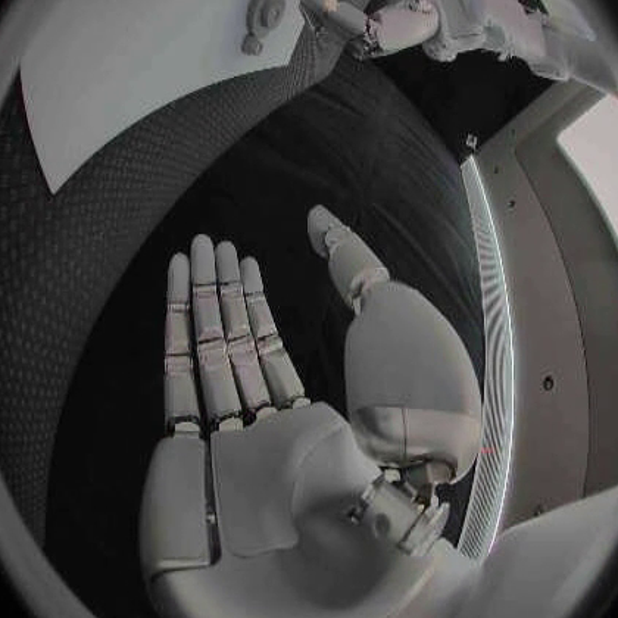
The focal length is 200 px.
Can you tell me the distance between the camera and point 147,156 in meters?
0.139

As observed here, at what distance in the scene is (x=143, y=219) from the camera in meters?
0.185

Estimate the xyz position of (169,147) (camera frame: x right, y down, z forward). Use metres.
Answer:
(-0.161, -0.144, 0.163)

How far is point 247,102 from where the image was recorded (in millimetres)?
253

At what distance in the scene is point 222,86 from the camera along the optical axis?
0.173m

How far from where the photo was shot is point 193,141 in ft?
0.649

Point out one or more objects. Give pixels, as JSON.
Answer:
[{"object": "board", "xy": [127, 58]}]

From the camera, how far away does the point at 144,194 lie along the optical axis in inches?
6.53

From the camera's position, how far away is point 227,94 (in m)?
0.193

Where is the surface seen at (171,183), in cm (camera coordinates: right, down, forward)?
(-18.5, -13.1, 20.5)

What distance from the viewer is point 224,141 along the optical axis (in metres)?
0.272
